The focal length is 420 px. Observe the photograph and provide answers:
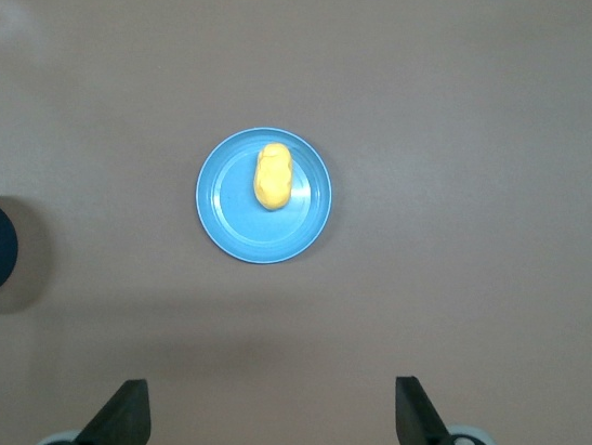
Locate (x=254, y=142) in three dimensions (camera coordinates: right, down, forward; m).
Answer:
(-0.061, -0.119, 0.626)

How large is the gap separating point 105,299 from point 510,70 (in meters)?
0.702

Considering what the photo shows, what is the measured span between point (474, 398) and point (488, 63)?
503 mm

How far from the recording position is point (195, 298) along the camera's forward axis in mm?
635

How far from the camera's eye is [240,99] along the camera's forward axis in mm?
635

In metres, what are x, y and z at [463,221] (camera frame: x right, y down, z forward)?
(0.250, -0.002, 0.622)

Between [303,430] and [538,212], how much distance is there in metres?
0.482

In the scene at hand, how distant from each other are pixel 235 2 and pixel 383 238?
0.419 m

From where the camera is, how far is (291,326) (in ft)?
2.065

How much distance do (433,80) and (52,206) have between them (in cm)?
60.9

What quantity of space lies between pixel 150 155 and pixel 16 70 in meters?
0.246

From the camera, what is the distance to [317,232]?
1.999 feet

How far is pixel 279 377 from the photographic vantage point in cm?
62.9

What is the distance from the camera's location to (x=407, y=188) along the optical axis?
62.5 cm

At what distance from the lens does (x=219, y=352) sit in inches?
24.90

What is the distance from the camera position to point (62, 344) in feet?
2.108

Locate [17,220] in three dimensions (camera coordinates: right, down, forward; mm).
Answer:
(-430, -3, 646)

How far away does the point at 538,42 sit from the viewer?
61.8 centimetres
